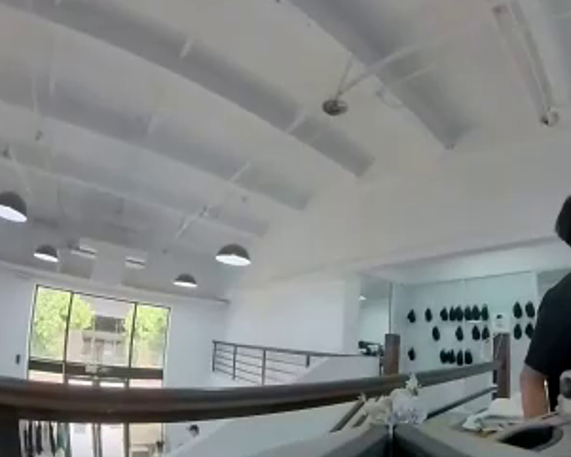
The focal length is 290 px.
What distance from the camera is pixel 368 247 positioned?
3.79 m

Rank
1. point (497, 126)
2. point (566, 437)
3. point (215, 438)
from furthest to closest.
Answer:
point (497, 126), point (215, 438), point (566, 437)

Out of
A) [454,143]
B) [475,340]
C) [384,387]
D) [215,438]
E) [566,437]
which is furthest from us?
[475,340]

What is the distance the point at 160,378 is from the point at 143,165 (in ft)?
17.27

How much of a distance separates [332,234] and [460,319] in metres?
2.59

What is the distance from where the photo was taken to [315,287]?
4.81 metres

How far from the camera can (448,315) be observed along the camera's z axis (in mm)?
4168

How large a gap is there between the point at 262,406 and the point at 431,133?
3176 millimetres

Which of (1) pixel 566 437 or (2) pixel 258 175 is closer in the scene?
(1) pixel 566 437

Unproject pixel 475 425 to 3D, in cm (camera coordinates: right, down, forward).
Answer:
(84.1, 93.1, 93.4)

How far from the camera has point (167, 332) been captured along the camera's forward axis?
23.137 ft

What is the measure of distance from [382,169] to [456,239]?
1674 mm

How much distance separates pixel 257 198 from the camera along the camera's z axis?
17.487 ft

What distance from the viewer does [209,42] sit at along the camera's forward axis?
2.85 m

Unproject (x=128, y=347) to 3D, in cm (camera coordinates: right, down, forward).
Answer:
(-397.6, 266.8, 669.8)

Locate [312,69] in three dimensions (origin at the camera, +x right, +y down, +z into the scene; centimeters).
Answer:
(19.0, -163.9, 290.5)

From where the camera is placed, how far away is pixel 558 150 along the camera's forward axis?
2.01 m

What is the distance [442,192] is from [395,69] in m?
1.48

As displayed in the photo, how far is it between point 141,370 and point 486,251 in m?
7.87

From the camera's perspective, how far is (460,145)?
3045 mm

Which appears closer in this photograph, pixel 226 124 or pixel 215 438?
pixel 215 438

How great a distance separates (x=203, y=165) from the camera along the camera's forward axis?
454.9 cm

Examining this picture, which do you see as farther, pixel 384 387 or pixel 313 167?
pixel 313 167
